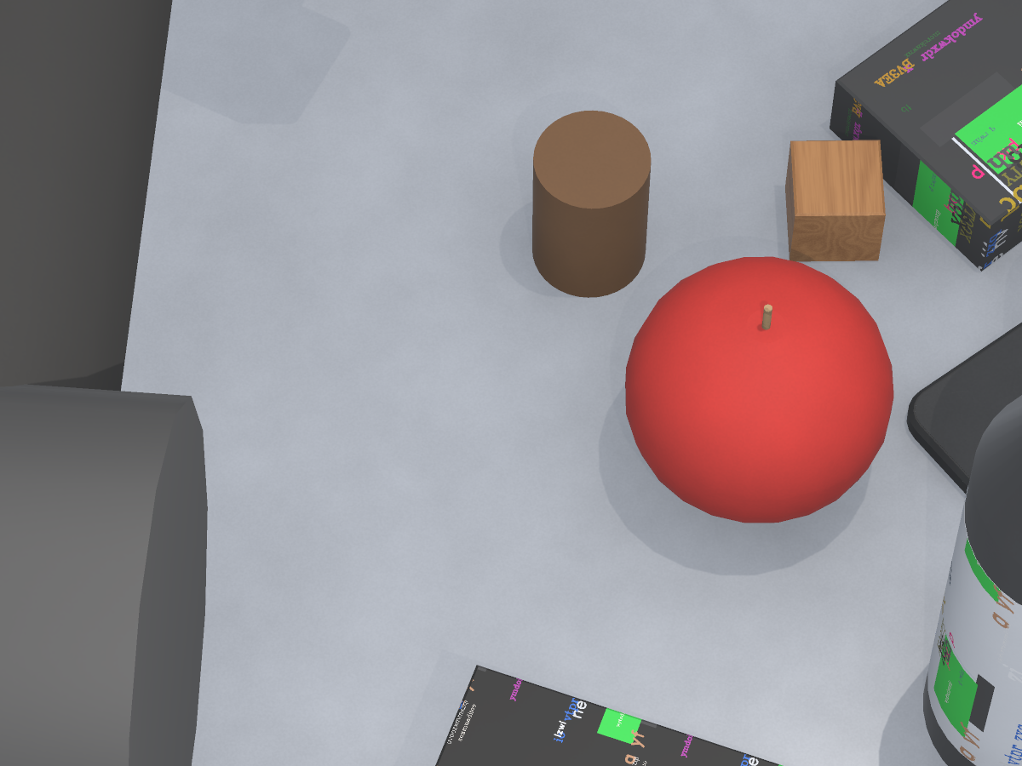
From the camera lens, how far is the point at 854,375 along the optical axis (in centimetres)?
112.1

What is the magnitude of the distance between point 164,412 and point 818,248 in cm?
56.5

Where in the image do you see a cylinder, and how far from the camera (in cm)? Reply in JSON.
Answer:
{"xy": [590, 203], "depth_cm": 116.6}

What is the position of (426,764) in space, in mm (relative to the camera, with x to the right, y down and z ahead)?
(-25, 113, 1129)

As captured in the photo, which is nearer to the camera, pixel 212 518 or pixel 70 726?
pixel 70 726

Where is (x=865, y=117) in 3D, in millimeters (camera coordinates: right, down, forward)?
(113, -84, 1217)

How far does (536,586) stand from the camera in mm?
1159

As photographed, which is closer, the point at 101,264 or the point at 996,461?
the point at 101,264

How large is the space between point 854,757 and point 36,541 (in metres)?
0.526

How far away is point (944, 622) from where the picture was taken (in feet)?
3.558

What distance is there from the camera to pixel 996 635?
1.045 m

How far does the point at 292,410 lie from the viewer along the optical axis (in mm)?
1189

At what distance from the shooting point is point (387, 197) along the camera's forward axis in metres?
1.229

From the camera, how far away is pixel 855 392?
1121 millimetres

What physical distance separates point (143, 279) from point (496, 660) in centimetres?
17.5

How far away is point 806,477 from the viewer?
112.2 centimetres

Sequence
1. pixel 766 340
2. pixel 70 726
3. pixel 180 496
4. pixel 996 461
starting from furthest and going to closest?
pixel 766 340
pixel 996 461
pixel 180 496
pixel 70 726

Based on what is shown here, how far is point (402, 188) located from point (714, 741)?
0.218 meters
